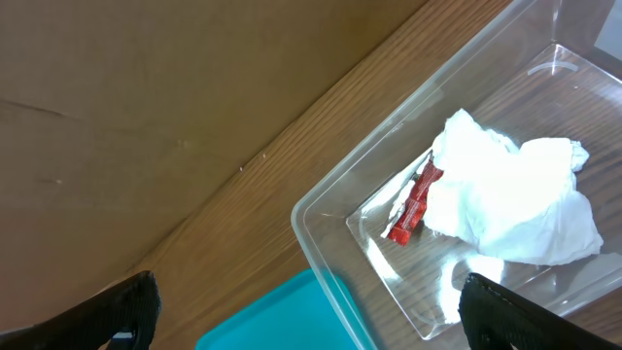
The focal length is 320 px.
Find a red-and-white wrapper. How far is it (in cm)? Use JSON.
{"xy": [412, 199], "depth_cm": 32.4}
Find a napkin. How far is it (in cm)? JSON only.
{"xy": [514, 209], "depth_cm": 26.7}
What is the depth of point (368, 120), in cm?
40.8
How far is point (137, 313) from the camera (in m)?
0.084
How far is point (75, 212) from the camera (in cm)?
42.5
